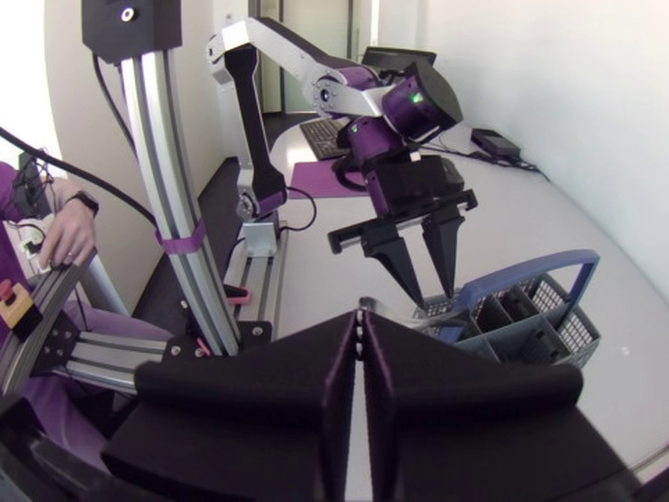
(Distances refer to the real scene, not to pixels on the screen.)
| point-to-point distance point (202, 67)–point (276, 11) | 1.96 m |
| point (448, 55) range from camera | 1.69 m |
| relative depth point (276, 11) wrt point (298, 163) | 2.24 m |
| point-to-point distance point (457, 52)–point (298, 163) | 1.35 m |
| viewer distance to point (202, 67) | 2.17 m |
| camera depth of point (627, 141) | 0.54 m |
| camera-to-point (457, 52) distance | 1.54 m |
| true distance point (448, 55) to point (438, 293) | 1.86 m |
